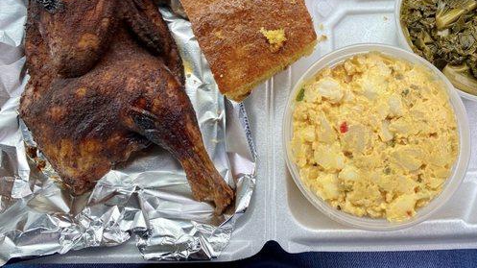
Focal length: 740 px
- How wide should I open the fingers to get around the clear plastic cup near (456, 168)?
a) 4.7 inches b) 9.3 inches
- a)
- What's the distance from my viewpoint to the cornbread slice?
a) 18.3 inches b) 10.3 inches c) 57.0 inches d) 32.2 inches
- a)
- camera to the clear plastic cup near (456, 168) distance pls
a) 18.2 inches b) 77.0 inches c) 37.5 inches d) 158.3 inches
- a)
